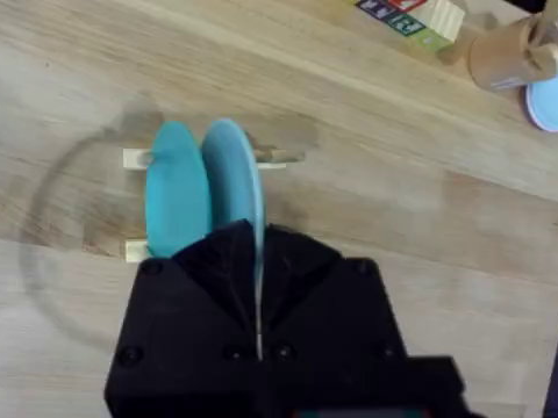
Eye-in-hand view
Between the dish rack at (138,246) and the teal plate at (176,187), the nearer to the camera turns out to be the teal plate.
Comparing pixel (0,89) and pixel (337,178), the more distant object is pixel (337,178).
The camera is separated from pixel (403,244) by 412 millimetres.
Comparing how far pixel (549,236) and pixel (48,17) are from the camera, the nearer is pixel (48,17).
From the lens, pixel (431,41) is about 386 millimetres away.
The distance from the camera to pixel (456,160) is 427 millimetres.
